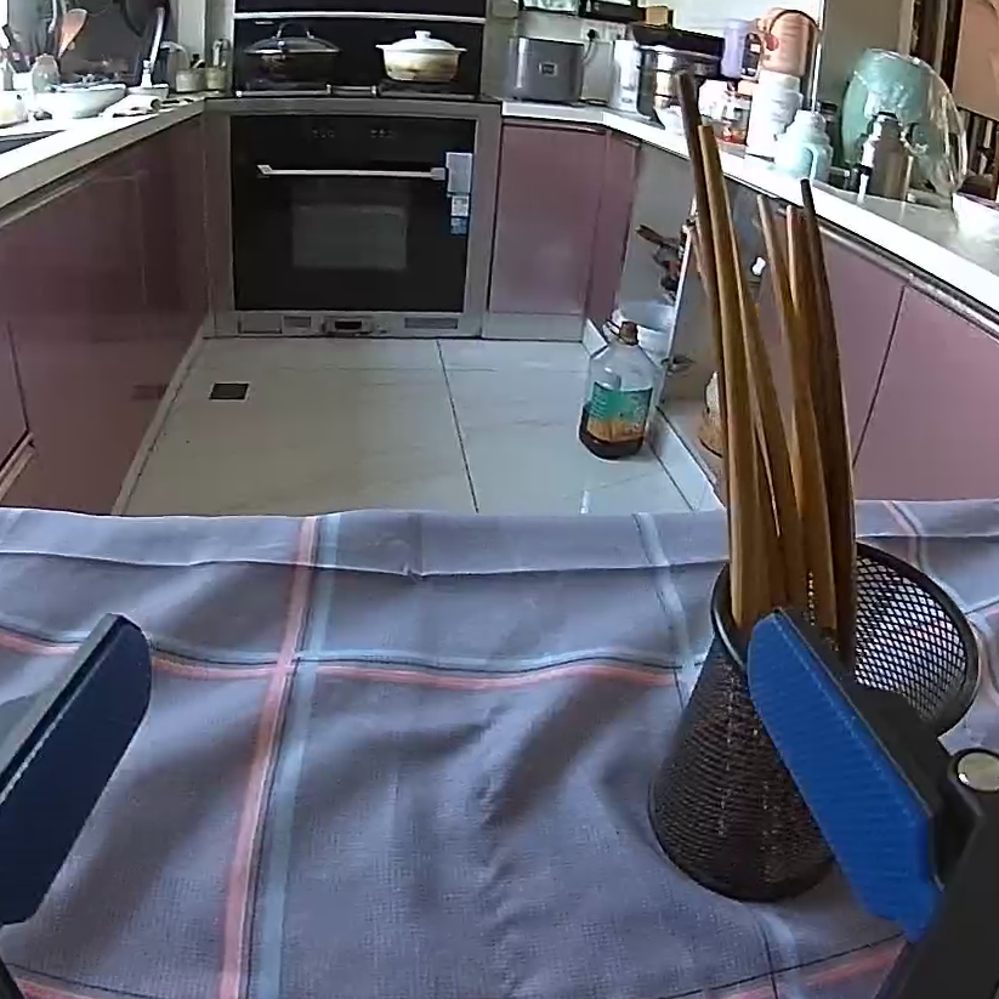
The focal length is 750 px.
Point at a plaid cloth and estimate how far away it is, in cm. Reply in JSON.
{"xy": [370, 927], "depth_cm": 18.7}
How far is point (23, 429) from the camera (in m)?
0.963
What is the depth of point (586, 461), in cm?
186.1
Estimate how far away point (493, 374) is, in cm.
227.0
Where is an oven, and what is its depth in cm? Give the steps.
Pixel: (364, 210)
Endpoints: (231, 216), (492, 218)
Span in the image = √((492 − 231)² + (218 − 216)²) = 261 px
True span ≈ 82.2 cm
Distance from the camera = focal length × true span / span in the image = 750 × 82.2 / 261 = 236.2 cm
